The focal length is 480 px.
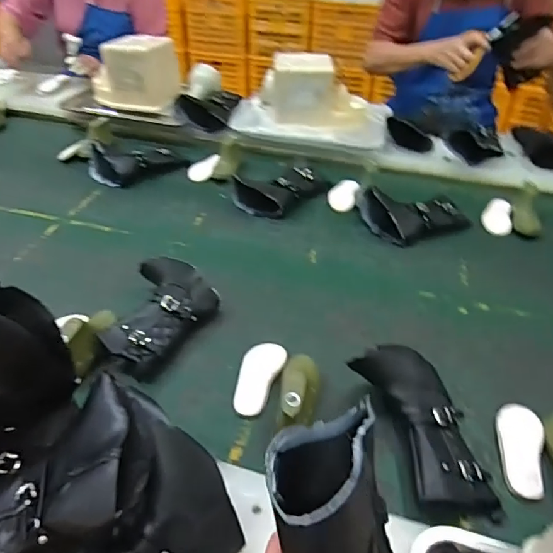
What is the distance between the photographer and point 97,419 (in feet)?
1.408

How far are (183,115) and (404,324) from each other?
0.815 meters

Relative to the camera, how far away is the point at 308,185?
1068 millimetres

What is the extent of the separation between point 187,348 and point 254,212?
408mm

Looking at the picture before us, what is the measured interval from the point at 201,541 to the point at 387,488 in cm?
23.5

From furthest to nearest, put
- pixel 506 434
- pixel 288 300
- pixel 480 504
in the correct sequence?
pixel 288 300 > pixel 506 434 > pixel 480 504

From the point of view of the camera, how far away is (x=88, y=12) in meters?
1.619

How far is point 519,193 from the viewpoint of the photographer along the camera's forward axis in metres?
1.023

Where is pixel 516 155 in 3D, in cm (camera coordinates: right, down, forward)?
(56.4, -28.3, 113.1)

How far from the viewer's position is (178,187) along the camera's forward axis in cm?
112.8

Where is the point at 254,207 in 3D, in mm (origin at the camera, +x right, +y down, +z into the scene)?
(-46, -147, 1025)

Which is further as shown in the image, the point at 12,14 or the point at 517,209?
the point at 12,14

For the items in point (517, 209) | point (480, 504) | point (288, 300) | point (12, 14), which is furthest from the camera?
point (12, 14)

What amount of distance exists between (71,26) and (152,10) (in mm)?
285

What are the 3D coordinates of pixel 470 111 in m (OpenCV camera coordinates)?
(0.593, -0.504, 1.474)

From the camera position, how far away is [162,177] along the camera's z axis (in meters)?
1.149

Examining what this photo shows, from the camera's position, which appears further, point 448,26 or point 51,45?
point 51,45

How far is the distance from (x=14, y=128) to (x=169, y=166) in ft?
1.841

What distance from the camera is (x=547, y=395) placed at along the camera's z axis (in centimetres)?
65.4

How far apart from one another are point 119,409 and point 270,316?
36.9 centimetres

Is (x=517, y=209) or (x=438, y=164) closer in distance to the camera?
(x=517, y=209)

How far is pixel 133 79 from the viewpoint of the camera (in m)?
1.220

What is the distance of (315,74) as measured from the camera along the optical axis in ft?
3.736
